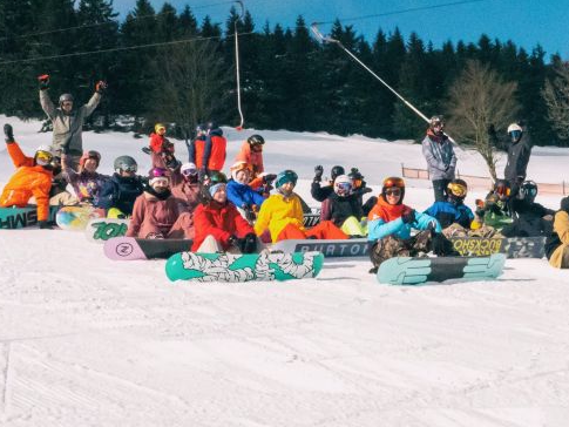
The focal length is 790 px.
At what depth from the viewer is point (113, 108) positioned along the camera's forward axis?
2266 inches

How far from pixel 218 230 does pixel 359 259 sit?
2.07m

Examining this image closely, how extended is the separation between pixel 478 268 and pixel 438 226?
166 centimetres

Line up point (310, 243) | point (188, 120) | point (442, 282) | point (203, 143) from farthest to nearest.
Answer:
point (188, 120) → point (203, 143) → point (310, 243) → point (442, 282)

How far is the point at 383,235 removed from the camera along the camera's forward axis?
363 inches

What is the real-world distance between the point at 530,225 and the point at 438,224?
6.43 ft

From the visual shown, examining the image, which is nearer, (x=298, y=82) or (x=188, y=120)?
(x=188, y=120)

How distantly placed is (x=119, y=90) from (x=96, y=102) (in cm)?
4229

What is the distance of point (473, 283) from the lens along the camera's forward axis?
27.6 ft

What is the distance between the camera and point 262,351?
525cm

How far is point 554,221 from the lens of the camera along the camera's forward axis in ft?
34.4

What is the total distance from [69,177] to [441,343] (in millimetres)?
10556

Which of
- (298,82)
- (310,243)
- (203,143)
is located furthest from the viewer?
(298,82)

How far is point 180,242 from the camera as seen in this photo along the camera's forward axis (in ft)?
33.3

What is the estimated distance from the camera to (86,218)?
1365cm

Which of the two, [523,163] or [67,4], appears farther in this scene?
[67,4]

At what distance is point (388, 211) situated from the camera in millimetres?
9557

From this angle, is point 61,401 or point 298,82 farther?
point 298,82

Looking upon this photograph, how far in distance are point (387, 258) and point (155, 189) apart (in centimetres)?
347

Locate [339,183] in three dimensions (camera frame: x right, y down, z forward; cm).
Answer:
(83, -45, 1182)

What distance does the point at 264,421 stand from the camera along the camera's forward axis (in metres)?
3.81

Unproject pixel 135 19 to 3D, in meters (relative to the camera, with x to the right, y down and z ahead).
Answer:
(-10.86, -14.30, 59.08)

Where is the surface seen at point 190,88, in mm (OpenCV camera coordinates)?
(-6208, -8369, 53482)
